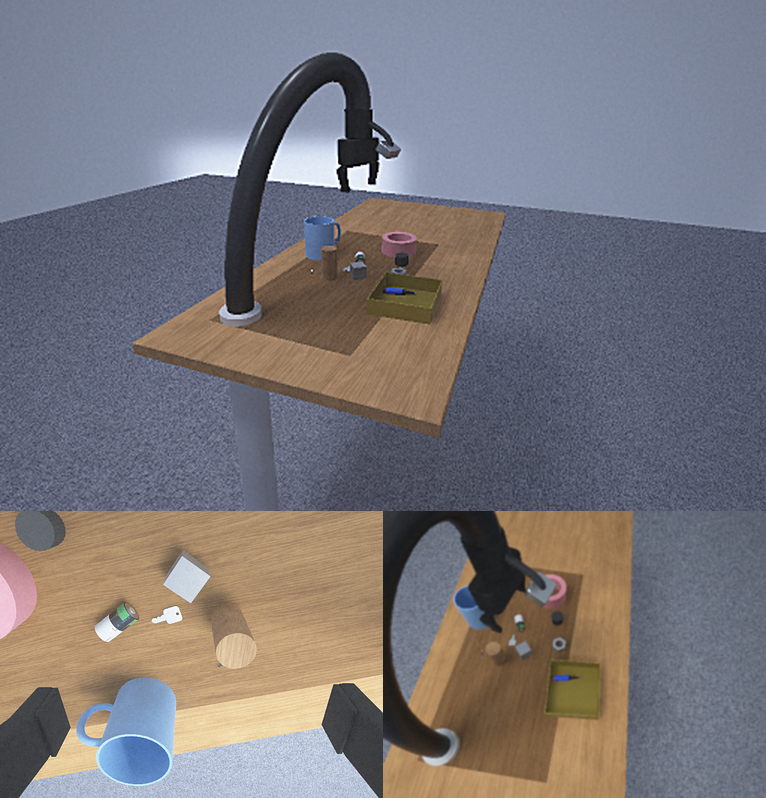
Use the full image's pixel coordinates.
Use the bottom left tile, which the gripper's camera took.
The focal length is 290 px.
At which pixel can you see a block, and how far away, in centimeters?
[187,577], 30.3 centimeters

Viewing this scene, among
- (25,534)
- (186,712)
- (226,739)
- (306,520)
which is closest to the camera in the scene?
(25,534)

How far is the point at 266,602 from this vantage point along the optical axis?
35.5cm

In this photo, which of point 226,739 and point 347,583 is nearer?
point 347,583

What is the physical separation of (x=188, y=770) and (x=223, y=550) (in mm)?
1695

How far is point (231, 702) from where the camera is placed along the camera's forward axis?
0.435 metres

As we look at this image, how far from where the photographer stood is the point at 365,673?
408 millimetres

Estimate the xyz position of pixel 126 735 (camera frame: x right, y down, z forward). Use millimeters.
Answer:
(-72, 89, 315)

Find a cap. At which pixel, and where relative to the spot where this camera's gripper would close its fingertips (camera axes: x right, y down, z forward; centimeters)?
[40,529], offset (-15.3, -14.6, 16.9)

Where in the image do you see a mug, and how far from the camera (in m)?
[138, 718], 0.337 m

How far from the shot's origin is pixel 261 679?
1.356 ft

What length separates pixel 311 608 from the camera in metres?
0.360

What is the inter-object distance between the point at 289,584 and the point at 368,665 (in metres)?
0.174

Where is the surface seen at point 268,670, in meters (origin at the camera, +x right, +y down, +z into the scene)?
(0.109, 0.022, 0.405)

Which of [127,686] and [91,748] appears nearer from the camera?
[127,686]

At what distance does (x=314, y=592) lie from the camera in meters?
0.349

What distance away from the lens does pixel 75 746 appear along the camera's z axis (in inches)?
18.92

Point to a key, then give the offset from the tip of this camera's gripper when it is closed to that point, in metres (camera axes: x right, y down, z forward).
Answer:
(169,615), offset (-0.029, -0.070, 0.243)

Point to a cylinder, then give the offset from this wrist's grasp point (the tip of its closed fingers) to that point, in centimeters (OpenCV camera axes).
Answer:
(232, 637), offset (3.9, -3.8, 16.6)

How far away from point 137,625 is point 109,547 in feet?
0.324

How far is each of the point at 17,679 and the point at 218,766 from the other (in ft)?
5.151

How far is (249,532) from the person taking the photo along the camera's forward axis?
0.315 m

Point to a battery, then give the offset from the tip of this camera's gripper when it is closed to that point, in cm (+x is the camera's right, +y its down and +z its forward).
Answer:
(117, 621), offset (-9.0, -6.0, 22.3)
